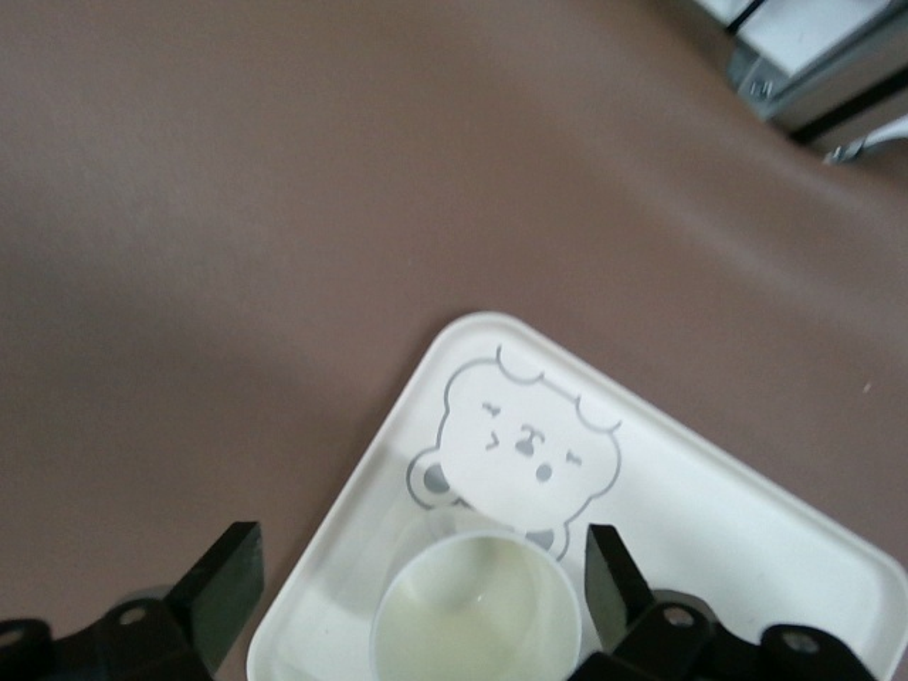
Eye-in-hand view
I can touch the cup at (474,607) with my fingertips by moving 18 millimeters right, 76 millimeters down and 101 millimeters forward.
